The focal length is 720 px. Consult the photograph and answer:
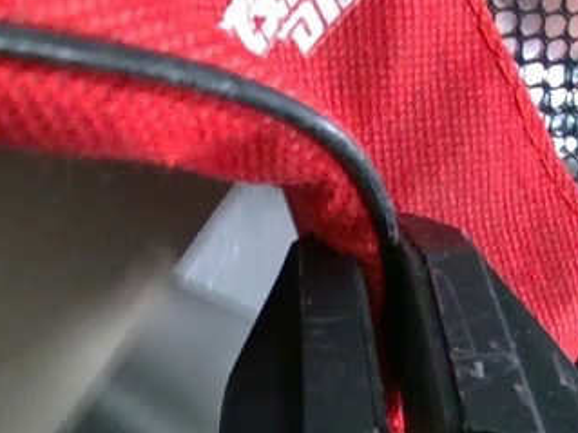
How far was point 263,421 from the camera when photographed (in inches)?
2.54

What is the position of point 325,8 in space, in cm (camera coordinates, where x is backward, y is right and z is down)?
(-10.9, 0.6, -3.2)

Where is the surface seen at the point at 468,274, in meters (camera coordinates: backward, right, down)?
(-0.077, 0.019, 0.006)

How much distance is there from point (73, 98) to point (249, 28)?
0.045 meters

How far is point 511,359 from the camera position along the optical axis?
0.068 meters

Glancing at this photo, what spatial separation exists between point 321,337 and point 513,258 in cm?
6.9

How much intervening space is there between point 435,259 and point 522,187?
2.22 inches

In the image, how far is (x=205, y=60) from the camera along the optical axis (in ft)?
0.218

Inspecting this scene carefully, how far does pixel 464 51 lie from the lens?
0.121 m

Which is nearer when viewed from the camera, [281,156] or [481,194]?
[281,156]

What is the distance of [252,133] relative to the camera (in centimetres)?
7.2

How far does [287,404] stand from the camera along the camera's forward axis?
0.066 m

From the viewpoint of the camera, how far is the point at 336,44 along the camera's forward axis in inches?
4.35

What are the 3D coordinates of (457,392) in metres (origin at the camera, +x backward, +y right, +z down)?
(-0.065, 0.015, 0.016)

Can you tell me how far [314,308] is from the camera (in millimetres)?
72

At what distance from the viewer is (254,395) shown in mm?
67

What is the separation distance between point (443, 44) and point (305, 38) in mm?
26
